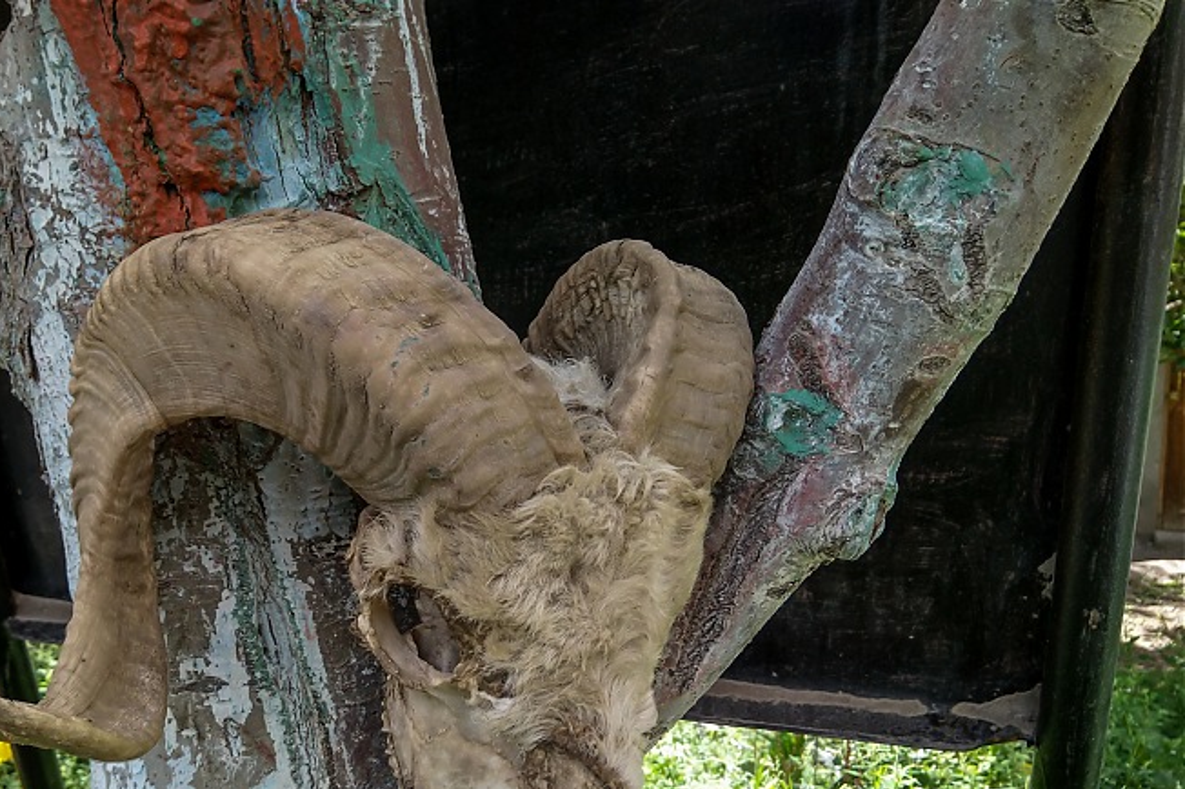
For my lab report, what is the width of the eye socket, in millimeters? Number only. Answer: 38
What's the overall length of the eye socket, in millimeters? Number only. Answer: 54
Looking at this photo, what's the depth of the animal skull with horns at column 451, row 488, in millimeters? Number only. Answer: 907
